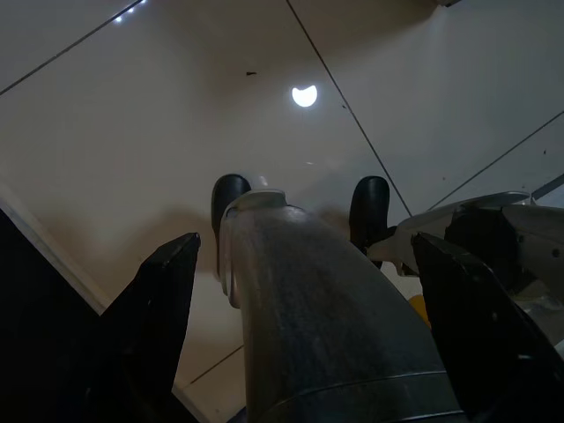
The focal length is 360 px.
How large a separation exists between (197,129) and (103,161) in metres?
0.157

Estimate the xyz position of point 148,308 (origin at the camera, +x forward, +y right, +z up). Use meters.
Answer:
(0.073, -0.028, -0.020)

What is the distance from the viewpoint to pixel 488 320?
7.4 cm

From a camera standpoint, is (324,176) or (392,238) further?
(324,176)

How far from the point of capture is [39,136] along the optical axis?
54.5 centimetres

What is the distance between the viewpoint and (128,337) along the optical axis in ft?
0.220

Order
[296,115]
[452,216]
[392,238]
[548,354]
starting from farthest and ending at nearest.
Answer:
[296,115] > [392,238] > [452,216] > [548,354]

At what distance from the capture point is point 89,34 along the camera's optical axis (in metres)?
0.533

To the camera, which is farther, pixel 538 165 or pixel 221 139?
pixel 538 165

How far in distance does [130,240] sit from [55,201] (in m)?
0.127

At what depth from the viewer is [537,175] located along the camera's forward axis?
0.737m

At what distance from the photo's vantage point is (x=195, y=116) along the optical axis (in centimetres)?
58.0

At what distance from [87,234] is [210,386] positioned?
1.163ft

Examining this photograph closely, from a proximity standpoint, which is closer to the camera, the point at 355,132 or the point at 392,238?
the point at 392,238

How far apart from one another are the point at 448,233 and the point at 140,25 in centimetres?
52.7

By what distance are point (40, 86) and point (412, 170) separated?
631mm

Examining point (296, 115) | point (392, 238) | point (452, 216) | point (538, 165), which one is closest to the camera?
point (452, 216)

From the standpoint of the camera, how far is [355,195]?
654 mm

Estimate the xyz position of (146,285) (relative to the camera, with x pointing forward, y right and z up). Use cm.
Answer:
(7.8, -3.0, -1.6)

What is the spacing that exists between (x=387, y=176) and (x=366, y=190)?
54 mm

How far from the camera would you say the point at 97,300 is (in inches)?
23.83

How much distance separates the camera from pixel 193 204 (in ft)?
1.985

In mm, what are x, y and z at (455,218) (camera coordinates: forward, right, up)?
(403, 192, -9)
